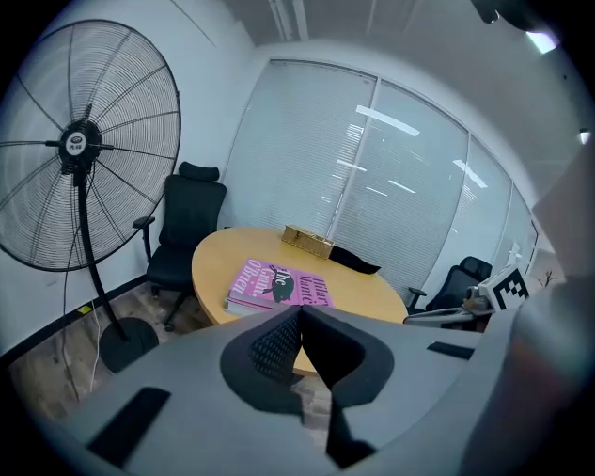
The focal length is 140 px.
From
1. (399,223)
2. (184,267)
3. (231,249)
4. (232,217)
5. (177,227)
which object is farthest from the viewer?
(232,217)

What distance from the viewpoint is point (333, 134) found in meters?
0.953

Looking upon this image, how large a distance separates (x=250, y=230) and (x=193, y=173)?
29.12 inches

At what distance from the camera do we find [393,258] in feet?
3.533

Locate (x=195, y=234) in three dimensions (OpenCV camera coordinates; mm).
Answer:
(-826, -27, 1014)

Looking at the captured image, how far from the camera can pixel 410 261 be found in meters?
1.056

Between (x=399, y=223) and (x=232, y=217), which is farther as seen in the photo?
(x=232, y=217)

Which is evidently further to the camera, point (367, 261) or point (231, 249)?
point (367, 261)

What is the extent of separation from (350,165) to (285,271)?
98.9 centimetres

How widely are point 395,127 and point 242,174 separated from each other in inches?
53.08

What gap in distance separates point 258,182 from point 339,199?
26.89 inches

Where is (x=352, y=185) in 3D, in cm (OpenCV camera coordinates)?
(42.9, -40.5, 102.1)

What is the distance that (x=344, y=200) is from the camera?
3.465 ft

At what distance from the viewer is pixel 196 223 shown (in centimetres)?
100.6

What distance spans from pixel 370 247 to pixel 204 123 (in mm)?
1686

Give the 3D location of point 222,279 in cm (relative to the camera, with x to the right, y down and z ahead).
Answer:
(-21.0, 11.7, 36.2)

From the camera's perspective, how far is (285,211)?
1.140 meters

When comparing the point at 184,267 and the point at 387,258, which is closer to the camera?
the point at 184,267

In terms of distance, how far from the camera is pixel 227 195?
1181 millimetres

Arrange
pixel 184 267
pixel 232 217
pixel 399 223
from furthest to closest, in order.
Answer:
pixel 232 217 > pixel 399 223 > pixel 184 267

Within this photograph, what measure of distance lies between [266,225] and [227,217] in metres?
0.397

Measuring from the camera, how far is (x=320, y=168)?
1030mm

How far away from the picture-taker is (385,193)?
98.7cm
